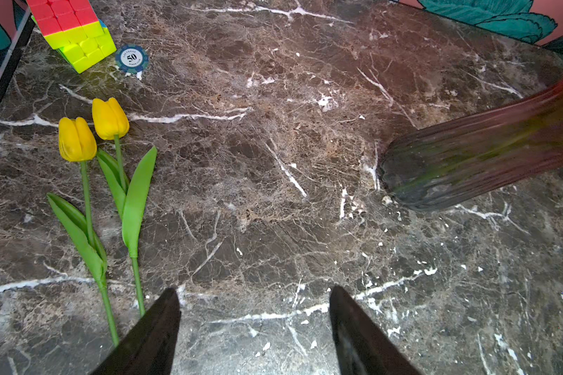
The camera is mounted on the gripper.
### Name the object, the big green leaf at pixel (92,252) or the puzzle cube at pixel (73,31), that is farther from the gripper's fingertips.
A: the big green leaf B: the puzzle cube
B

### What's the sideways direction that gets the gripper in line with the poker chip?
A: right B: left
B

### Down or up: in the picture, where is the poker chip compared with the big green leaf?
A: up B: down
A

